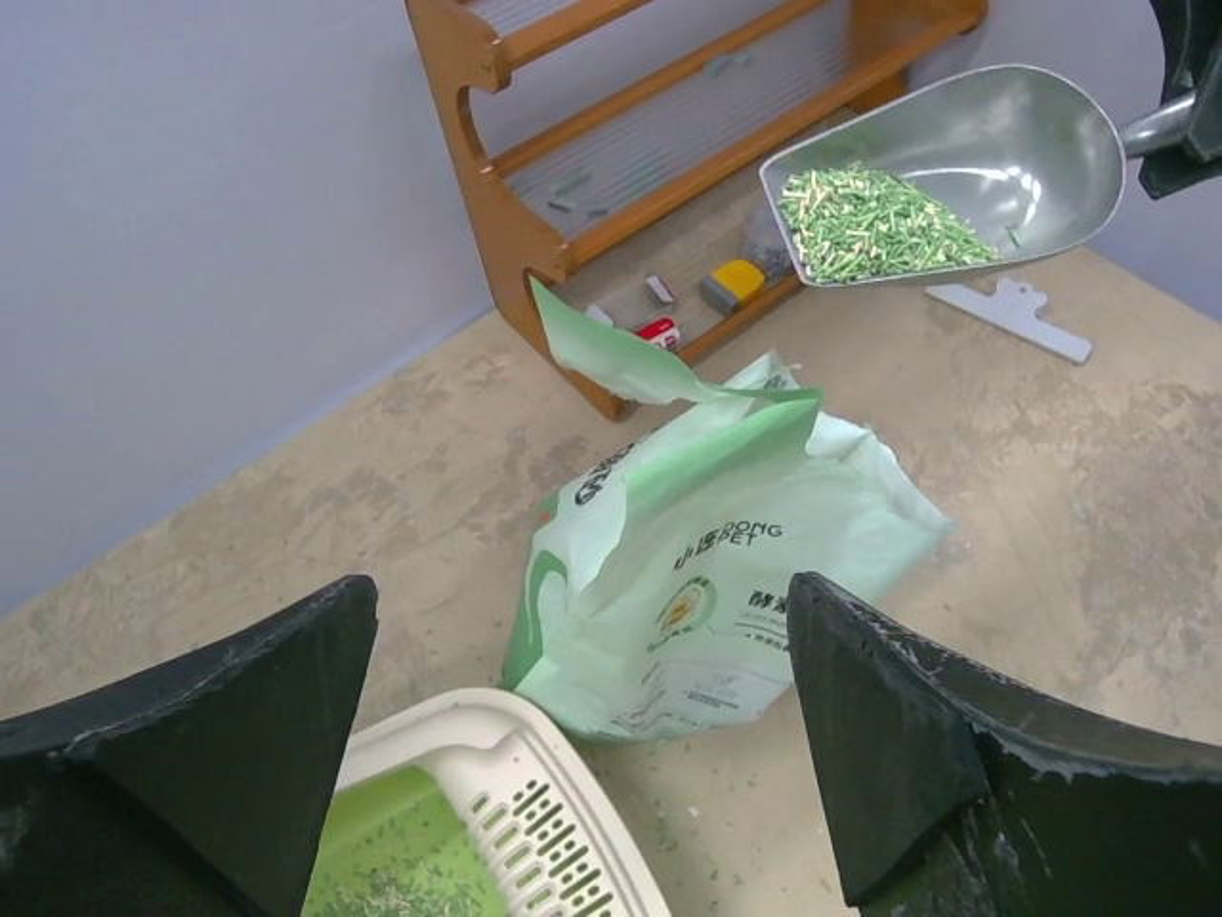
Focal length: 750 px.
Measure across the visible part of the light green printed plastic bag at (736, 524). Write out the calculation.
Actual size ≈ 22.2 cm
Edges: (540, 509), (938, 541)
Size in pixels = √((938 - 540)² + (541 - 509)²) = 399 px
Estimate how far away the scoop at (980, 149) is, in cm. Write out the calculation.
Actual size ≈ 8.0 cm
Edges: (959, 75), (1013, 266)
Size in pixels = √((1013 - 959)² + (266 - 75)²) = 198 px
Distance = focal length × actual size / size in pixels = 750 × 8.0 / 198 = 30.3 cm
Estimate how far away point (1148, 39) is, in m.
0.60
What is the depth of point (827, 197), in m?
0.28
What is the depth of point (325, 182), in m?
0.56
